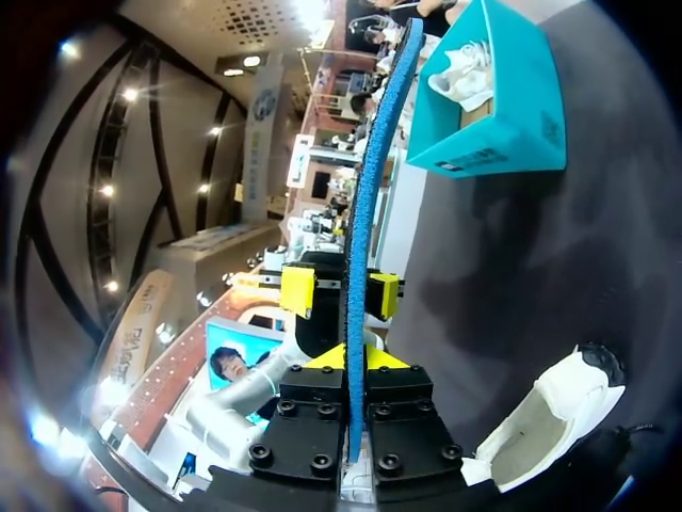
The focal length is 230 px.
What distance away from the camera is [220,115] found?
468.1 centimetres

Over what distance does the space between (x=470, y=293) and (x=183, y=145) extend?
6691mm

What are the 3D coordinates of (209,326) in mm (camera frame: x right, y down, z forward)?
(-1030, 453, 1280)

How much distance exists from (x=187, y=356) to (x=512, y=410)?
398.5cm

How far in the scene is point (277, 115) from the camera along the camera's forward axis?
5169 mm

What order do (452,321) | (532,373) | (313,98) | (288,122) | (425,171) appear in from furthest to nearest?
(288,122) > (313,98) > (425,171) > (452,321) > (532,373)

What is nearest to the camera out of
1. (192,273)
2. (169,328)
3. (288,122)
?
(169,328)

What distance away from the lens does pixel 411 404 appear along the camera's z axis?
0.224 feet

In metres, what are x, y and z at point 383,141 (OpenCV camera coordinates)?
(0.009, -0.040, 0.066)

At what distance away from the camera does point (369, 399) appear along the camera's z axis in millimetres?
74

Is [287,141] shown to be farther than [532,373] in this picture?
Yes

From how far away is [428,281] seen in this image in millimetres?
613

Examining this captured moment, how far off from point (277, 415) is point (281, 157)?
23.772 ft

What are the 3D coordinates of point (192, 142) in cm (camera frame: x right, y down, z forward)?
(-442.6, -322.9, 418.7)

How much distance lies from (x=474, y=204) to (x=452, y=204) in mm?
108

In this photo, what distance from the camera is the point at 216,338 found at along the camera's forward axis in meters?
1.291

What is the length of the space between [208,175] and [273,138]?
88.20 inches

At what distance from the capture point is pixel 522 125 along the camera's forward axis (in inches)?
6.43

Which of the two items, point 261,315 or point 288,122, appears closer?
point 261,315

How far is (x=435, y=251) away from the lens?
0.599 metres

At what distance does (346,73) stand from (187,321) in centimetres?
734.9

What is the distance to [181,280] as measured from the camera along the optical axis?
400.0 cm

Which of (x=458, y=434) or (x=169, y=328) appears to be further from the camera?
(x=169, y=328)
